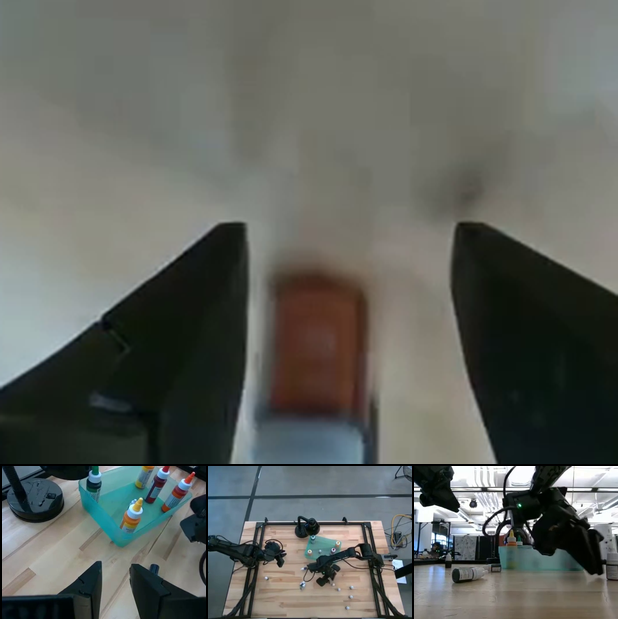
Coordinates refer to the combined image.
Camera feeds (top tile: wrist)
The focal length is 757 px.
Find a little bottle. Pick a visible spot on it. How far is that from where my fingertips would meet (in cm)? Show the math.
Where the fingertips would meet: pixel (368, 266), depth ≈ 10.9 cm
Little bottle: pixel (315, 384), depth ≈ 11.6 cm
Ahead = object depth − fingertip depth = 11.6 − 10.9 = 0.7 cm
Right of the fingertips ≈ -0.7 cm
Down from the fingertips ≈ 1.9 cm
Distance = √(ahead² + right² + down²) = √(0.7² + (-0.7)² + 1.9²) = 2.1 cm
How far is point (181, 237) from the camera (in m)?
0.122
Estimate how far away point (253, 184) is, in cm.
10.9
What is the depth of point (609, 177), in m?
0.100
